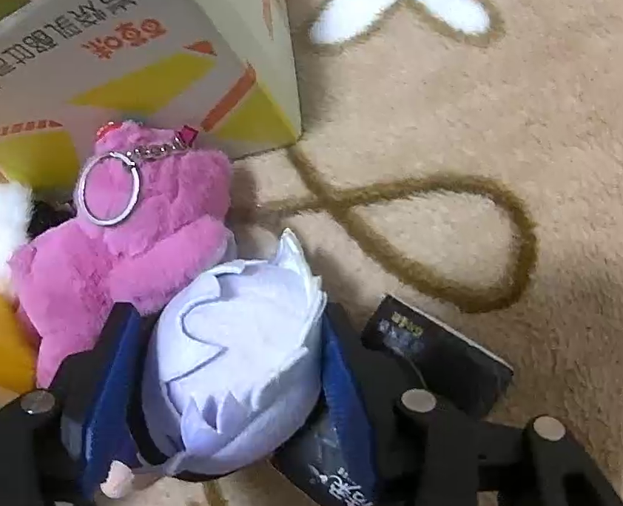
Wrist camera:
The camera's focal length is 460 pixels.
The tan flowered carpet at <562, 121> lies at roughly 14 cm from the camera.
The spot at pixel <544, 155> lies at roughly 14 cm from the camera.
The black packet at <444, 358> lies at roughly 12 cm from the camera.
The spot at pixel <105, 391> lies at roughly 8 cm from the camera.
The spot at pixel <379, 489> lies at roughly 7 cm from the camera.
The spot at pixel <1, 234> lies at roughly 16 cm from the camera.
